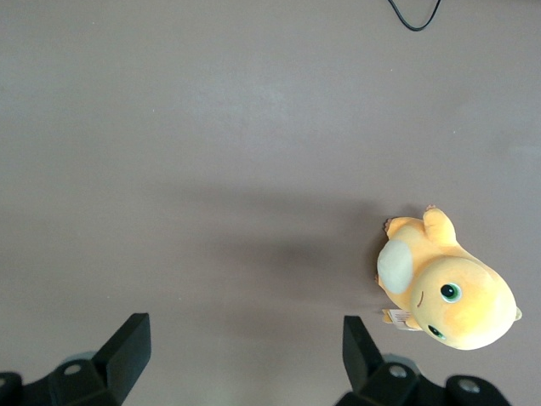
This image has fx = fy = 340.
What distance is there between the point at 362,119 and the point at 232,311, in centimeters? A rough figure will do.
41
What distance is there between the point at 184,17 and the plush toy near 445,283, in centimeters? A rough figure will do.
54
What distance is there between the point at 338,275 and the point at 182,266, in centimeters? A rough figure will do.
28
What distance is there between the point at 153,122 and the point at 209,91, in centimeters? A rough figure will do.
11
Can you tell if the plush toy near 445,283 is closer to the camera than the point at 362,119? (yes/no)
Yes
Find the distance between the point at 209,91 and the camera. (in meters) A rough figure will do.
0.55
